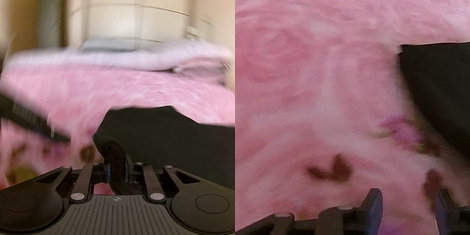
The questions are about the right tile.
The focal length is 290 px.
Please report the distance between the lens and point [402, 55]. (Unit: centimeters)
25.1 cm.
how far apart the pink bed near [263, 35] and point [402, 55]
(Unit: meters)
0.122 m.
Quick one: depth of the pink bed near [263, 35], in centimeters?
22.3 cm.
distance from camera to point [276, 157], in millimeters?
168 mm.
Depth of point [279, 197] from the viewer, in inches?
6.1 in.
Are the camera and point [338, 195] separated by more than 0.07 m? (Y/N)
Y.
